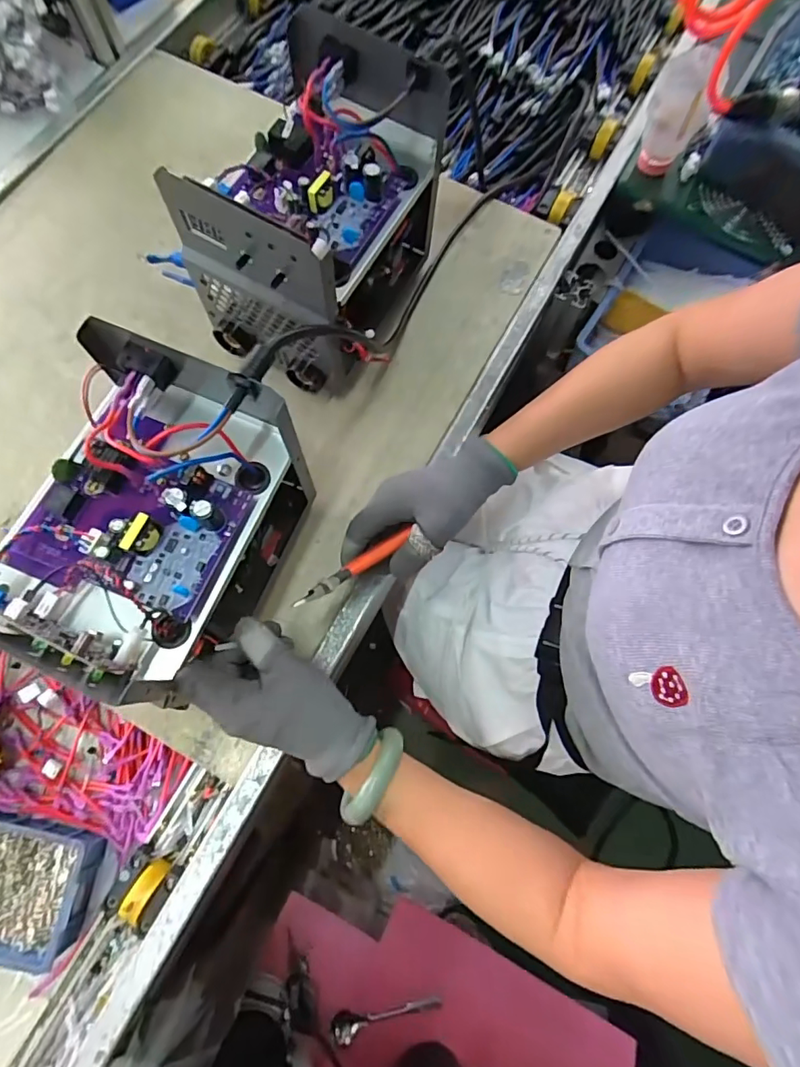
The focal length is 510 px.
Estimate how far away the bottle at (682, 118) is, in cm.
58.1
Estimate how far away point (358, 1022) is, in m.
0.71
